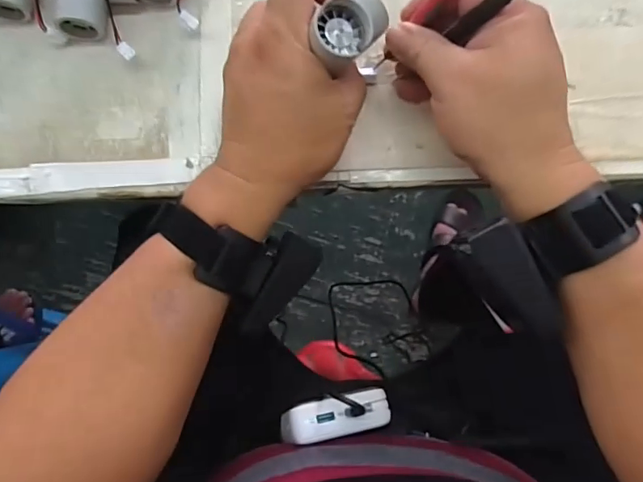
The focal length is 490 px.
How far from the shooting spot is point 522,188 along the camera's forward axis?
271mm

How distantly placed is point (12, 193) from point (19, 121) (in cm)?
5.3

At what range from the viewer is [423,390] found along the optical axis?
431mm

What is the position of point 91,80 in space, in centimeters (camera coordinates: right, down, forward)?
(-17.0, -11.9, 35.4)

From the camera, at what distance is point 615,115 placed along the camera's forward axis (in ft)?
1.129

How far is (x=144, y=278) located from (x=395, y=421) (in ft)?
0.769

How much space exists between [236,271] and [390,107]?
0.161 m

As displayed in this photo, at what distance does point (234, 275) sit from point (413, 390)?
0.218 metres

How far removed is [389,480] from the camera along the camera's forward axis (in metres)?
0.285

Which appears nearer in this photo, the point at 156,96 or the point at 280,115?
the point at 280,115

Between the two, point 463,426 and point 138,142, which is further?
point 463,426

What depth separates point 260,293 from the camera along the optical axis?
0.318 m

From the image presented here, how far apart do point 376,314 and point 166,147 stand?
2.594 feet

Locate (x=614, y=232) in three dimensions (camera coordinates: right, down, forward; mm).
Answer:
(148, -5, 256)

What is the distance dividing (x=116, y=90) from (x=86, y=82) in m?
0.024

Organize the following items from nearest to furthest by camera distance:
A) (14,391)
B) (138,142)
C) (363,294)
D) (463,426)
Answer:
(14,391)
(138,142)
(463,426)
(363,294)

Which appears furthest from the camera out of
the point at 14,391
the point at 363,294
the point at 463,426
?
the point at 363,294

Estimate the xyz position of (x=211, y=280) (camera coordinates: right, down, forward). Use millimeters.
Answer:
(-63, 22, 282)

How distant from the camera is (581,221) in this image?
257 millimetres

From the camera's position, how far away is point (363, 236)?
1.092 m

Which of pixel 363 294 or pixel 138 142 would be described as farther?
pixel 363 294

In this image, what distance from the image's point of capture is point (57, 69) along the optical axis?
1.165 feet

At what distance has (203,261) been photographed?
0.912ft
